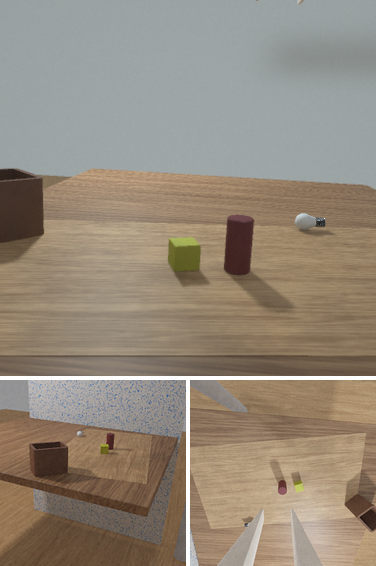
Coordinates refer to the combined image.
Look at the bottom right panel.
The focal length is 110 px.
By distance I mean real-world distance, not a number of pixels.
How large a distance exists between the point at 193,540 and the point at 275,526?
455mm

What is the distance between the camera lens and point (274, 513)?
48.6 cm

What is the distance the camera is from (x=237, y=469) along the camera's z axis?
1.386 ft

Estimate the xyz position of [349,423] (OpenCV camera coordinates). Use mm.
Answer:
(235, -175, 380)

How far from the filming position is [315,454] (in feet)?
1.344

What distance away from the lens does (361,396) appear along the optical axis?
0.990m

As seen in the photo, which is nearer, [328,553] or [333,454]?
[333,454]

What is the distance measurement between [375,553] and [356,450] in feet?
6.752

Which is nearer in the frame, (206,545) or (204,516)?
(204,516)

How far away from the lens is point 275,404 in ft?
3.283

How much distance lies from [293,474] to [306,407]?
2.850ft

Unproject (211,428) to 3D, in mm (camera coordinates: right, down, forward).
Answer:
(-249, -156, 378)

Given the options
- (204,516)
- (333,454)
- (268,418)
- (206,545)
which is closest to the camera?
(268,418)

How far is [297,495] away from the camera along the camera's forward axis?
18.12 inches

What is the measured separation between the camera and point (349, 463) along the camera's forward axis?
0.422 metres

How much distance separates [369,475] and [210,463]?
0.630 meters

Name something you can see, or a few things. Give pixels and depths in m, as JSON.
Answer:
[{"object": "cube", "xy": [299, 486], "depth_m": 0.413}, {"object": "bin", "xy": [369, 517], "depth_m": 0.457}, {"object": "cylinder", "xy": [282, 487], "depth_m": 0.376}]

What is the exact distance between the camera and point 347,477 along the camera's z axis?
439mm
